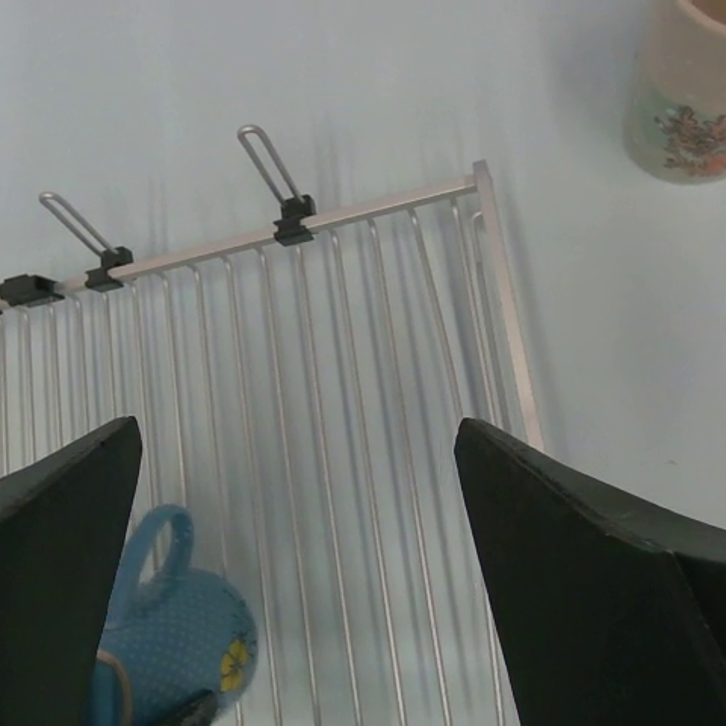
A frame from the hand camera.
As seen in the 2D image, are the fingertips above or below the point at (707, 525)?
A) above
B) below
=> A)
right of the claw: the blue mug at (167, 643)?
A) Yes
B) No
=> B)
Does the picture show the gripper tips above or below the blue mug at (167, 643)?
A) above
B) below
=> A)
